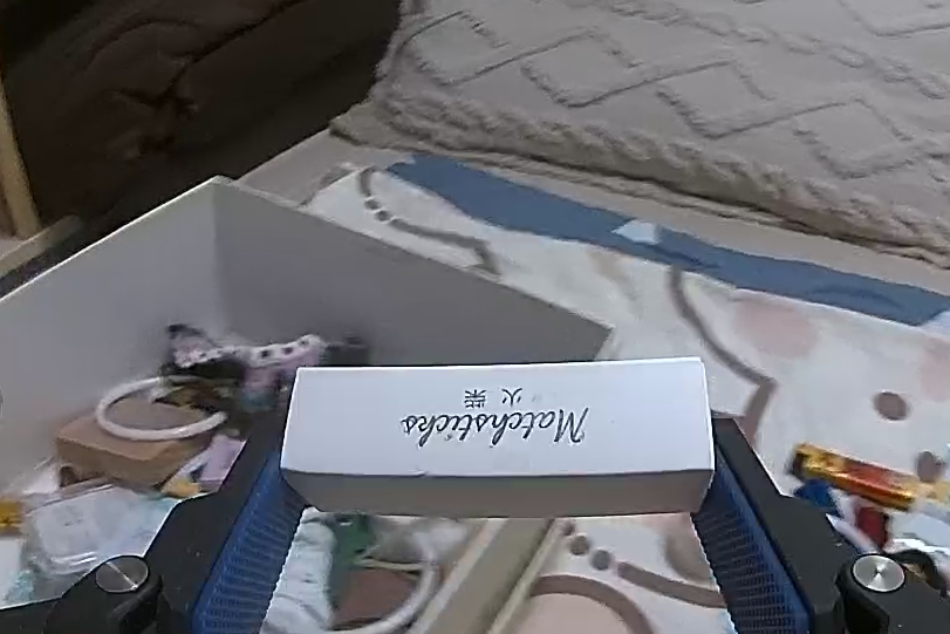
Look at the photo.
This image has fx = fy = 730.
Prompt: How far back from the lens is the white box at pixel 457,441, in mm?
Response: 102 millimetres

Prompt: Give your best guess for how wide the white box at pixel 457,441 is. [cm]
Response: 2 centimetres

